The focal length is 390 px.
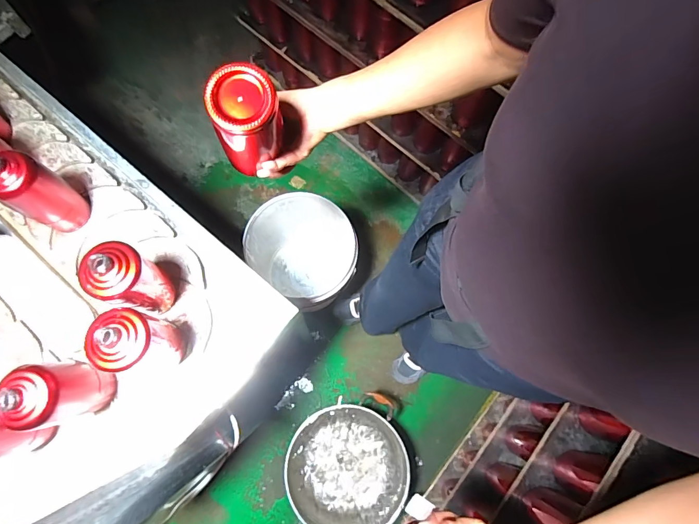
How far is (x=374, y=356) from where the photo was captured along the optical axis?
1.411 metres

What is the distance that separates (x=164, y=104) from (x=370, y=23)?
101.2 cm

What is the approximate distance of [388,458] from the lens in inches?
44.93

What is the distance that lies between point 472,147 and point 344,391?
2.905 ft

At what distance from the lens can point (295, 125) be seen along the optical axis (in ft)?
1.687

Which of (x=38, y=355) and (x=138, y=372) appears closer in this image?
(x=38, y=355)

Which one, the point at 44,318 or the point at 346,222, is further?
the point at 346,222

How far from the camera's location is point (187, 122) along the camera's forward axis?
5.256 ft

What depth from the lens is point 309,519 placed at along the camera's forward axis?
1055 mm

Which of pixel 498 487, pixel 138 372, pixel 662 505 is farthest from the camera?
pixel 138 372

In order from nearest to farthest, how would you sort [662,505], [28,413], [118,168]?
[662,505] → [28,413] → [118,168]

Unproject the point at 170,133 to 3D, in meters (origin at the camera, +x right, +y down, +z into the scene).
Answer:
(-0.756, -0.541, 1.623)

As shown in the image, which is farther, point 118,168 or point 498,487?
point 498,487

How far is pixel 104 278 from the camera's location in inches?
20.25

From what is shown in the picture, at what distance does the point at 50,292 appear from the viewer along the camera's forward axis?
0.678m

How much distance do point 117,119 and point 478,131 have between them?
144.3 cm

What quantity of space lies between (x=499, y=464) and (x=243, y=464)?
2.510 ft

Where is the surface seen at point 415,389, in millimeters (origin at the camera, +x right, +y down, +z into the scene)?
(227, 442, 1380)

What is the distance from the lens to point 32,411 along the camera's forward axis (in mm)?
482

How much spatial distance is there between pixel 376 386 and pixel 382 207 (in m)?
0.656

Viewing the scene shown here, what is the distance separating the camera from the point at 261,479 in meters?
1.251

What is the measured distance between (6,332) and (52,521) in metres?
0.507

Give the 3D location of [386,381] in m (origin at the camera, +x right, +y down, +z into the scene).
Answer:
(0.127, 0.422, 1.404)
